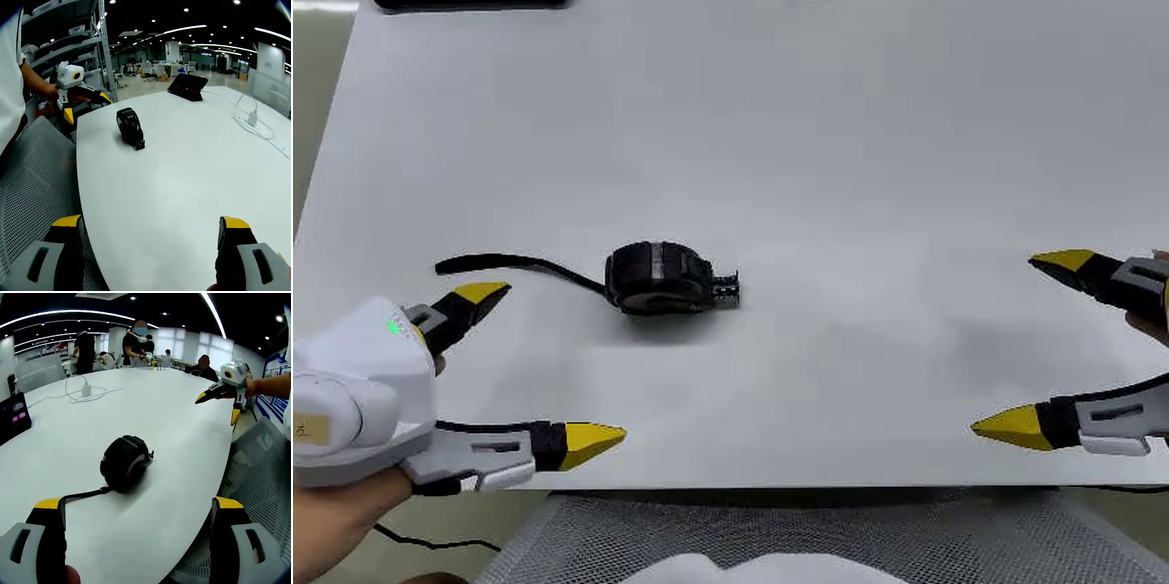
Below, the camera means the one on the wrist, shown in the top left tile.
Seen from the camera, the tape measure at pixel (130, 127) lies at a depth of 31.4 centimetres.
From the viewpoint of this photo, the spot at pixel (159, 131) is 37.2 centimetres away.
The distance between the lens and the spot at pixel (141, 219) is 18.4 centimetres.
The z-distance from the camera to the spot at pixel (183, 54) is 449.0 centimetres.
